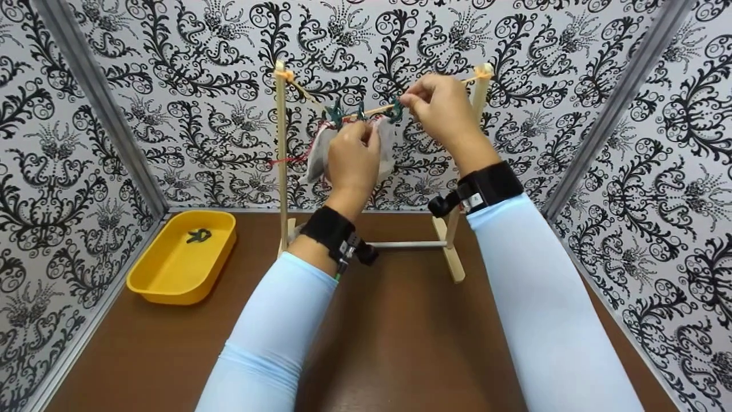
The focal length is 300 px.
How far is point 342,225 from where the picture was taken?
1.415ft

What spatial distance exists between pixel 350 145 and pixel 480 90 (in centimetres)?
26.9

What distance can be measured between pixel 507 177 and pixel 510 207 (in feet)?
0.153

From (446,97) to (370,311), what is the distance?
457 mm

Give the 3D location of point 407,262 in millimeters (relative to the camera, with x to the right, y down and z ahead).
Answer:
(111, 148, 753)

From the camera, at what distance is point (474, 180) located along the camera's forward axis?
0.409 metres

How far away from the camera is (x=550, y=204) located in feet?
3.078

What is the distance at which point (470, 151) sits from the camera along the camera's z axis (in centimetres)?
42.3

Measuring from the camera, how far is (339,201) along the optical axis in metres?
0.454

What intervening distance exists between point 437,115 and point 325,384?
50.6cm

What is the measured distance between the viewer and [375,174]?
0.491m

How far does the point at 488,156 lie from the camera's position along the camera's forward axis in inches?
16.55

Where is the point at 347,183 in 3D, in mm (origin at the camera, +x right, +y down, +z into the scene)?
(-27, -31, 466)

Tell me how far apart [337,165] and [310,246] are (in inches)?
5.55

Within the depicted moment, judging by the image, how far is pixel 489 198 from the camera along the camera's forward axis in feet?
1.300

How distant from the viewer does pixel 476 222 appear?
409mm

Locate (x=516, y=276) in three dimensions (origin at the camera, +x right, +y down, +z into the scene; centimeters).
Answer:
(18.8, 9.0, 36.8)

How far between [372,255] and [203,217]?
0.555 m
